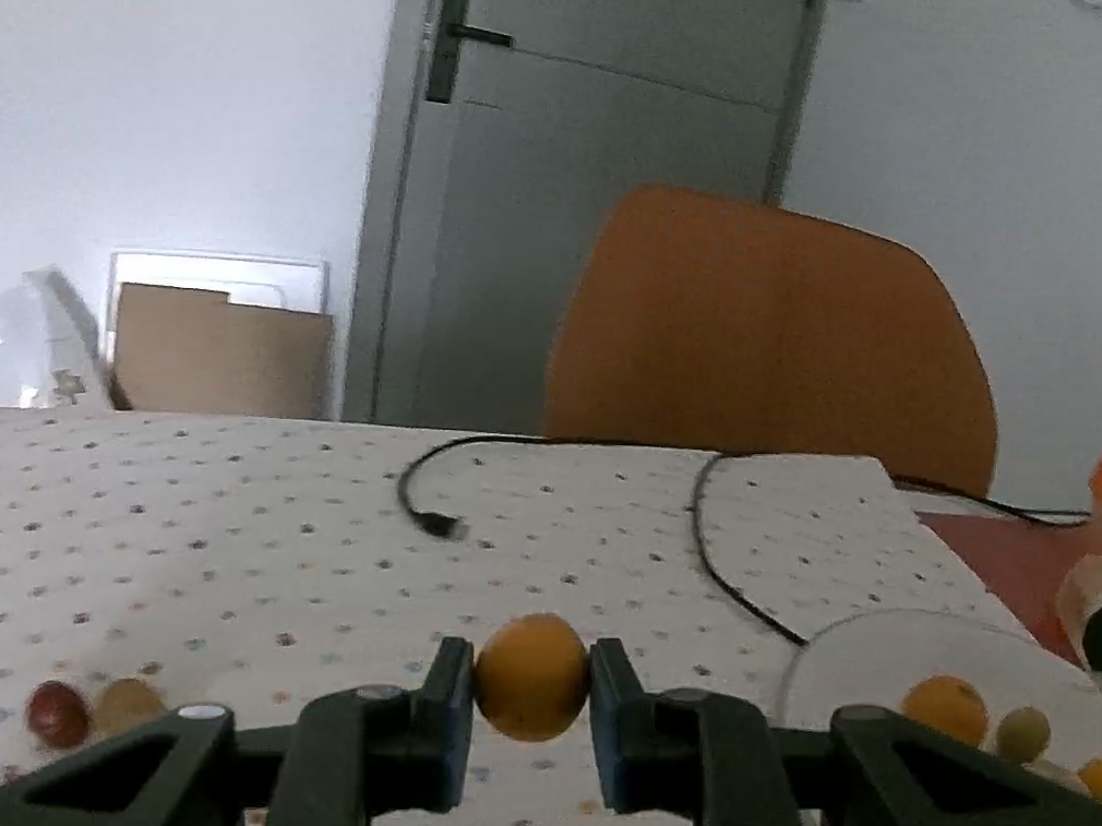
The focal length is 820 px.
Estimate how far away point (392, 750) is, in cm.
10.1
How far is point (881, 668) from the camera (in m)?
0.330
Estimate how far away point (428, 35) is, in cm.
144.4
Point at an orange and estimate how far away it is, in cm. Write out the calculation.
Pixel: (529, 680)
Endpoints: (531, 614), (531, 741)
Apparent span = 741 − 614 = 127 px
Actual span ≈ 2.4 cm
Depth = focal length × actual span ÷ apparent span = 820 × 2.4 ÷ 127 = 15.5 cm
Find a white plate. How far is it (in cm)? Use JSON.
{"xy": [874, 655], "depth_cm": 33.2}
